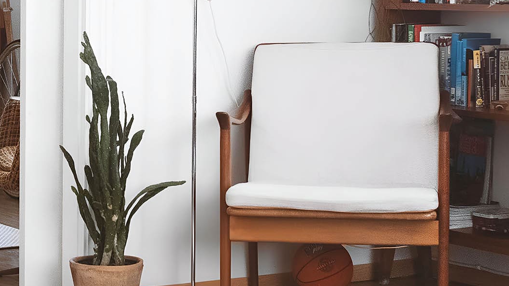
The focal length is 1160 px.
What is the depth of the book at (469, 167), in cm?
390.8
